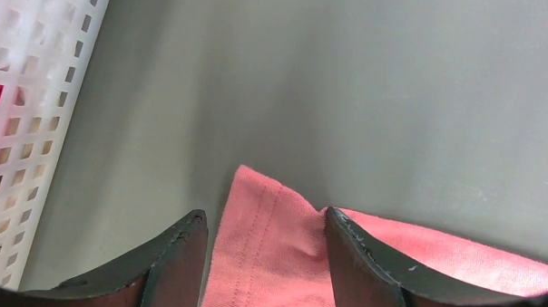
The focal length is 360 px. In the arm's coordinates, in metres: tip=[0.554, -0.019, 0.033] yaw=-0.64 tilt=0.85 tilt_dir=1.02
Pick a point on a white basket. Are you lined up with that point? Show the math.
White basket: pixel (36, 6)
Going straight down, the gripper lands at: (264, 218)
Offset right in the picture ≈ -0.061 m
Offset up in the picture ≈ 0.070 m
Picture right, in the arm's axes = (cos(yaw), sin(yaw)) = (cos(-0.64), sin(-0.64)) = (0.802, -0.597)
Picture up, in the arm's axes = (-sin(yaw), cos(yaw)) = (0.597, 0.802)
Move = offset right × picture right + offset up × picture up = -0.061 × (0.802, -0.597) + 0.070 × (0.597, 0.802) = (-0.007, 0.093) m
Goal = tip + move = (0.554, -0.019) + (-0.007, 0.093) = (0.547, 0.074) m
Length of the move = √((-0.007)² + 0.093²) = 0.093 m
Lined up (within 0.02 m)? 0.093 ≥ 0.02, so no
